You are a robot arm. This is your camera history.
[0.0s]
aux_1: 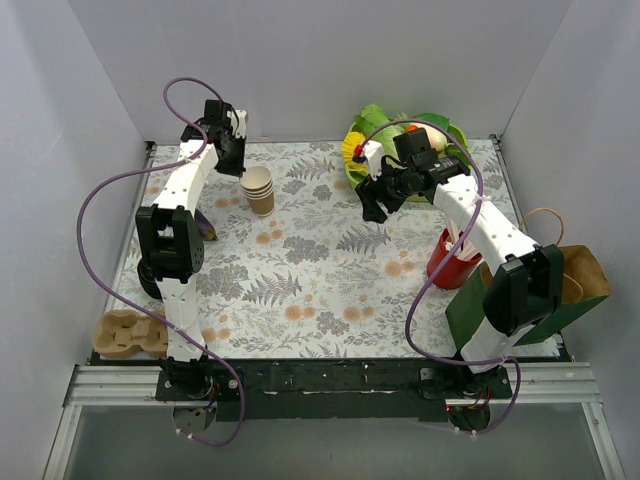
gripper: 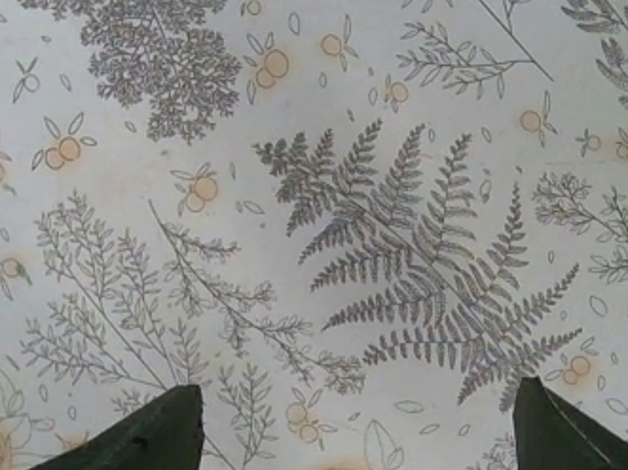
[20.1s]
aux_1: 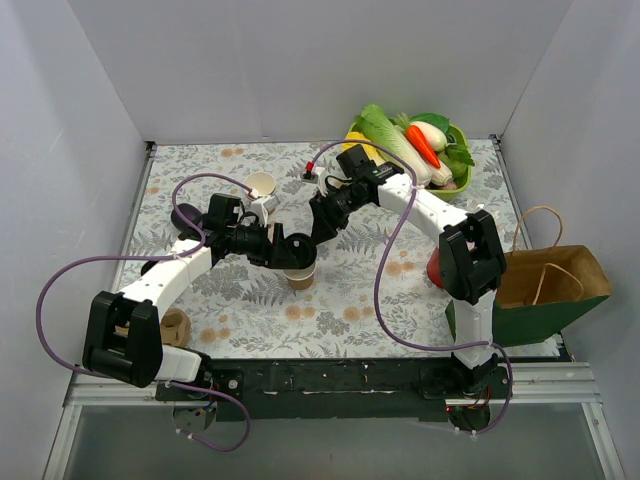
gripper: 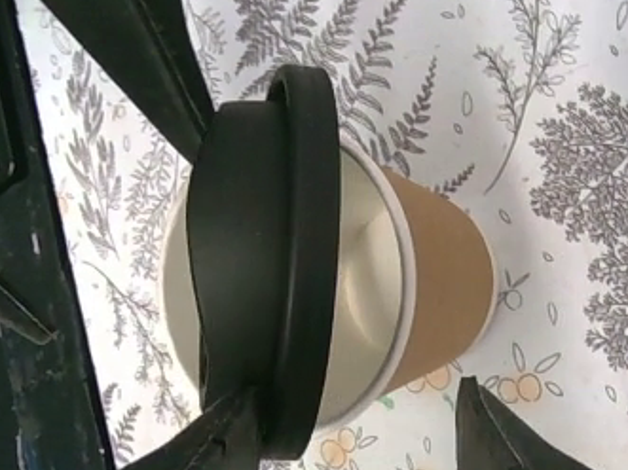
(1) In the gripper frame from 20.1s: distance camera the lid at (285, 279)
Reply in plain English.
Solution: 13 centimeters from the camera.
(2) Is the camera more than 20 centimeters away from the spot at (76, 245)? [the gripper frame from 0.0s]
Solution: yes
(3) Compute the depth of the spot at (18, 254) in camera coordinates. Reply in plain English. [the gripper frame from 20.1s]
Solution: 44 centimeters from the camera.
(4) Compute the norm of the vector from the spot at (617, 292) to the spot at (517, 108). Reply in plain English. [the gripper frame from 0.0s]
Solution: That's roughly 9 centimeters.
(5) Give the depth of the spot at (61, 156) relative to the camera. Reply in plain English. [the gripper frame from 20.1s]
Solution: Its depth is about 41 centimeters.
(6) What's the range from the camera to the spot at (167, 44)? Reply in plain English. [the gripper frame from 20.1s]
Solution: Maybe 17 centimeters.
